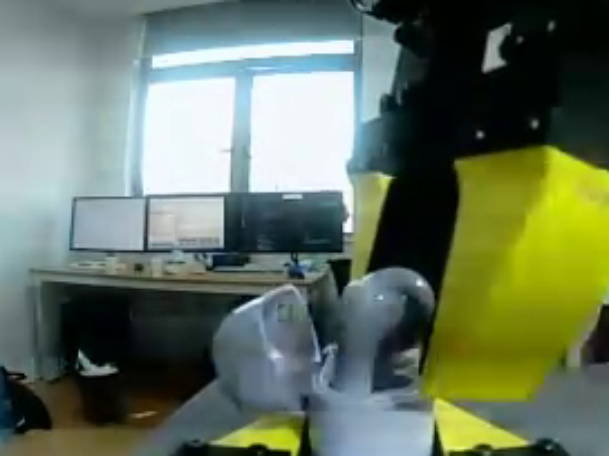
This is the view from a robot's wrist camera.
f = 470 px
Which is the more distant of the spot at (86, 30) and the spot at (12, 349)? the spot at (86, 30)
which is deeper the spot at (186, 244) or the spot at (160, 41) the spot at (160, 41)
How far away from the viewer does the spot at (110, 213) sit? roughly 9.1 ft
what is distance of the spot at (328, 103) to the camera roughly 10.1 ft
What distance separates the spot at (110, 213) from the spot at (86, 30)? roughly 4.7 ft
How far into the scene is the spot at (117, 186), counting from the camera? roughly 10.4 ft
